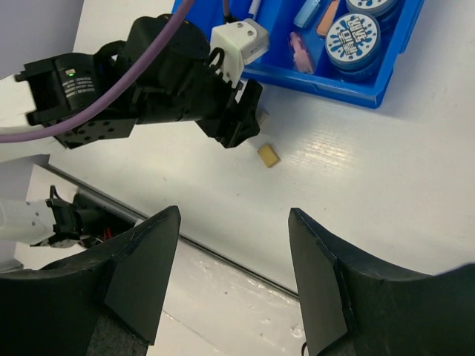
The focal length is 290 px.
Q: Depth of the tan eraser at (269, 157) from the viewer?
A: Roughly 46.0 cm
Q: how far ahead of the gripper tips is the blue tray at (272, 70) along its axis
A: Roughly 27.2 cm
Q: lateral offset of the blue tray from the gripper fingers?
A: 4.2 cm right
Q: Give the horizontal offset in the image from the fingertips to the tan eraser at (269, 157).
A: 4.5 cm right
